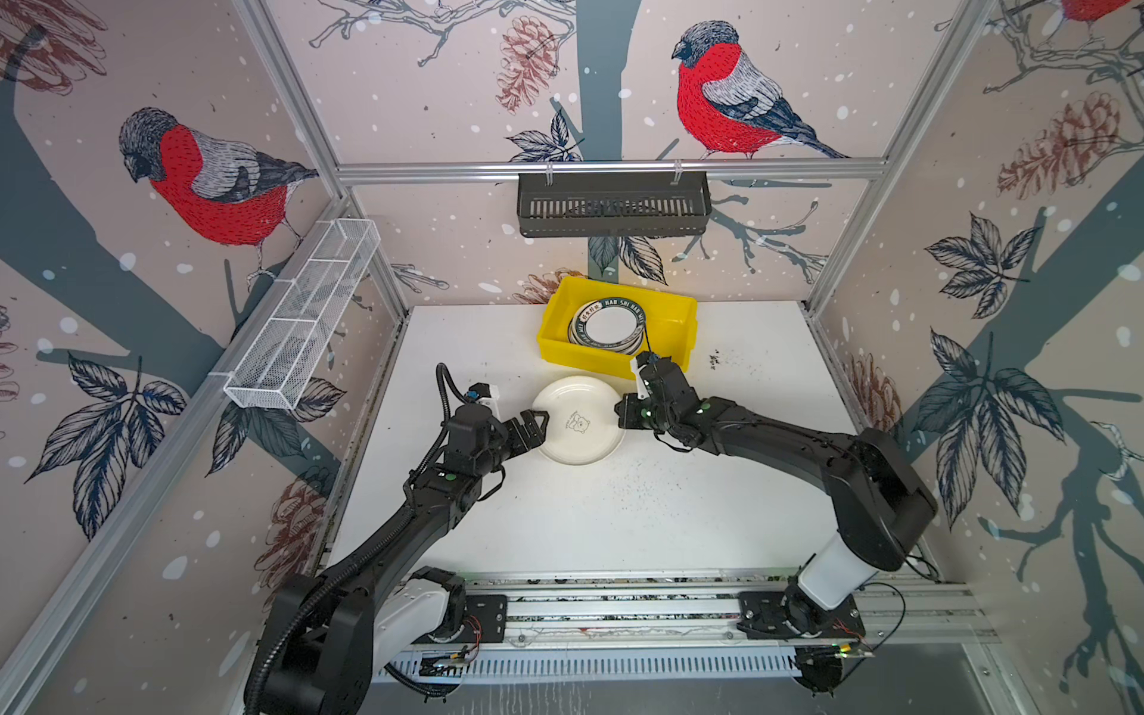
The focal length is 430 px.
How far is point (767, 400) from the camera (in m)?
1.051
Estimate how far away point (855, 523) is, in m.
0.471
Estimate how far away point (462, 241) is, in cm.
113.3
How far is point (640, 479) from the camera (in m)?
0.913
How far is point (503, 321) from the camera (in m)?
1.256
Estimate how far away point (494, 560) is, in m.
0.823
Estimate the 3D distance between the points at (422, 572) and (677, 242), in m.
0.936
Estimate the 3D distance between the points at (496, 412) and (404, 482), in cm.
20.4
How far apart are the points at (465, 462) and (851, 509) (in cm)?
50.6
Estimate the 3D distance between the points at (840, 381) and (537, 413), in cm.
83.2
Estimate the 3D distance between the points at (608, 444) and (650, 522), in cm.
17.6
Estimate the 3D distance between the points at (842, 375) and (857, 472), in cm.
79.5
